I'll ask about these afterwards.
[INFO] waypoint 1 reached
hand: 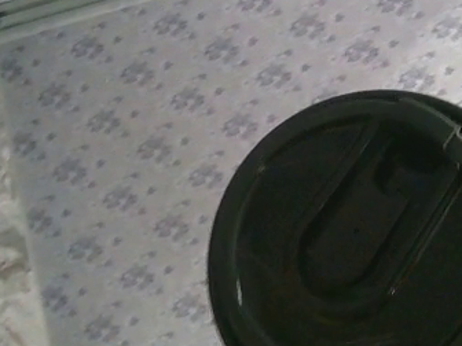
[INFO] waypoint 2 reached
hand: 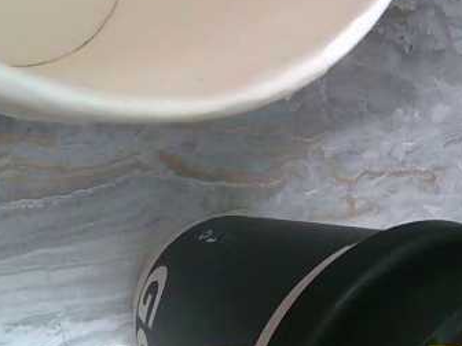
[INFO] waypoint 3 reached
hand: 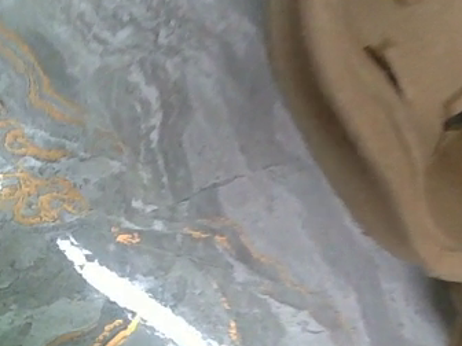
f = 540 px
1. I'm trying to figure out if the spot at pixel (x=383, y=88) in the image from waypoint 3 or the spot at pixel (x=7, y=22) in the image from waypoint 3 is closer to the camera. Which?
The spot at pixel (x=383, y=88) in the image from waypoint 3.
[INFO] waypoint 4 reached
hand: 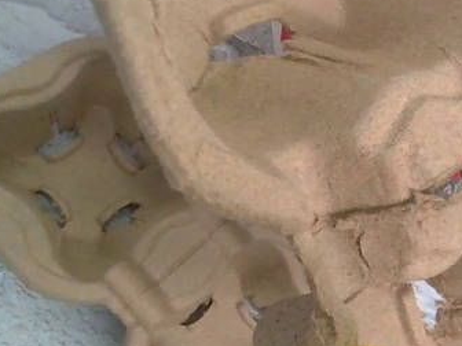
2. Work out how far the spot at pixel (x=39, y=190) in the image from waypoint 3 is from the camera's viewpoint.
Approx. 6.5 inches.
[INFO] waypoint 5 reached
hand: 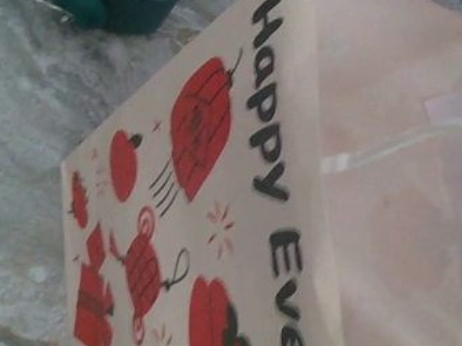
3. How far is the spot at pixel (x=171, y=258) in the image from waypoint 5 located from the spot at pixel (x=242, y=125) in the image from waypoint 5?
Approx. 3.1 inches.
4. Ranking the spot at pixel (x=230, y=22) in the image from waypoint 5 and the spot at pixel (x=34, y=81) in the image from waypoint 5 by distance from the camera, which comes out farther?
The spot at pixel (x=34, y=81) in the image from waypoint 5.
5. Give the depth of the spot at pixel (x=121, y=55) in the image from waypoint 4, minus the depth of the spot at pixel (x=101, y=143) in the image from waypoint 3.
-3.8 inches.
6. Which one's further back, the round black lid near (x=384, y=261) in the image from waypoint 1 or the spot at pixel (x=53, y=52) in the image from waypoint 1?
The spot at pixel (x=53, y=52) in the image from waypoint 1.
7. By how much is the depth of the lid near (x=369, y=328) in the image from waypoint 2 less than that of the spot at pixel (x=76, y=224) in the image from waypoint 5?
10.6 inches.
